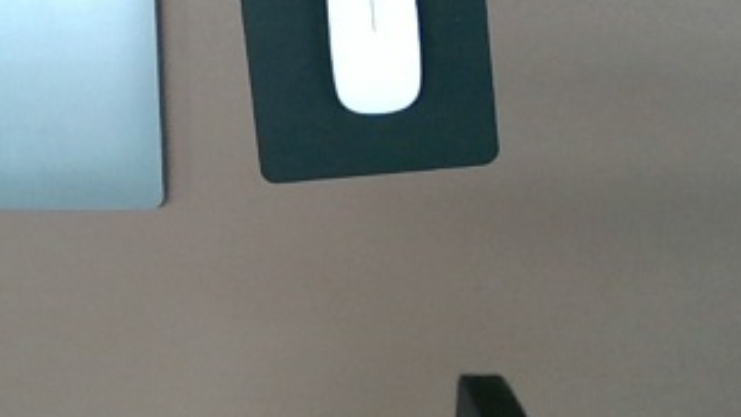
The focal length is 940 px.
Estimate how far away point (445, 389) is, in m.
0.66
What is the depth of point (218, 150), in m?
0.66
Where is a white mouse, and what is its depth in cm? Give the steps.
Pixel: (372, 13)
Edge pixels: (328, 32), (415, 27)
Apparent size = √((415 - 328)² + (32 - 27)²) = 87 px
True size ≈ 5.8 cm
Depth = focal length · true size / apparent size = 940 · 5.8 / 87 = 62.7 cm
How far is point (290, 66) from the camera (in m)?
0.64
